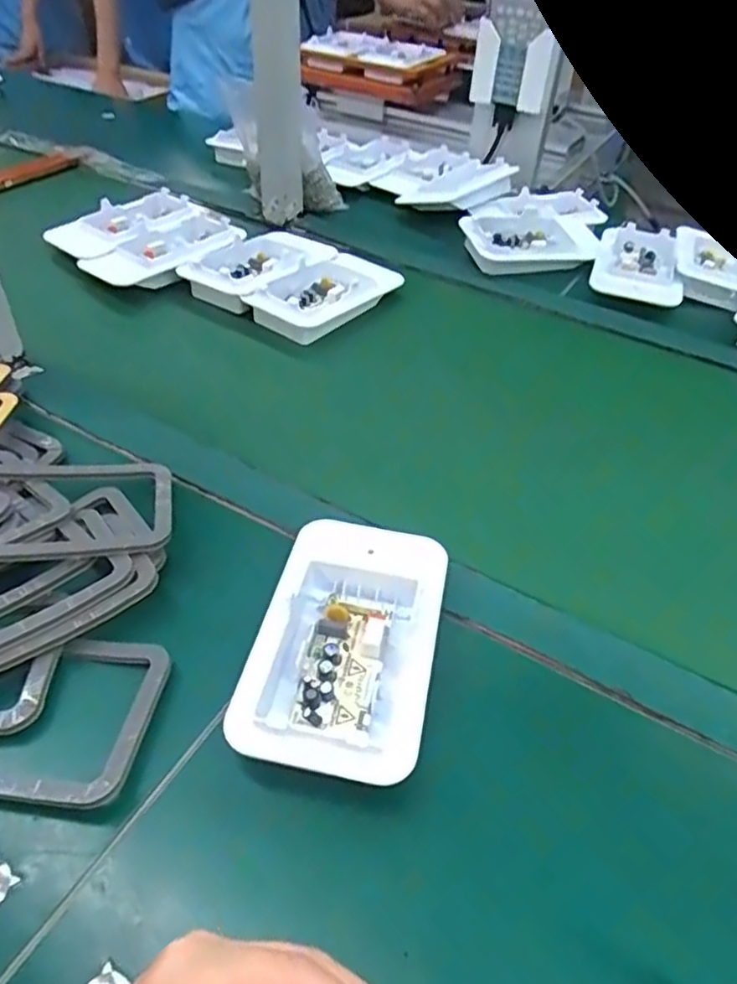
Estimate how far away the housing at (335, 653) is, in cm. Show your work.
Edge pixels: (366, 525), (310, 772)
Physical size ≈ 15.2 cm
Size in the image = sqrt((366 - 310)^2 + (772 - 525)^2) = 253 px
Focal length ≈ 670 px
Depth = focal length * physical size / size in the image = 670 * 15.2 / 253 = 40.3 cm
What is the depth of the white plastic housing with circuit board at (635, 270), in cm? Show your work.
Edge pixels: (588, 284), (683, 284)
Physical size ≈ 11.4 cm
Size in the image = 683 - 588 = 95 px
Depth = focal length * physical size / size in the image = 670 * 11.4 / 95 = 80.4 cm
